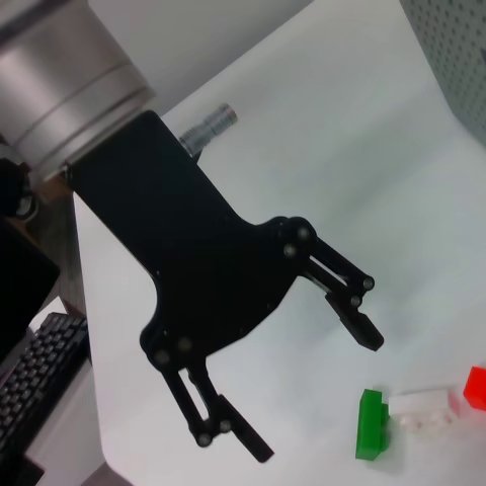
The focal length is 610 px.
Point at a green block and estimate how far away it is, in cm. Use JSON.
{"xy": [372, 423], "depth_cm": 30.8}
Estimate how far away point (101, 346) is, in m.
0.480
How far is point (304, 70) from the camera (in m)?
0.592
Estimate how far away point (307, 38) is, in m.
0.628
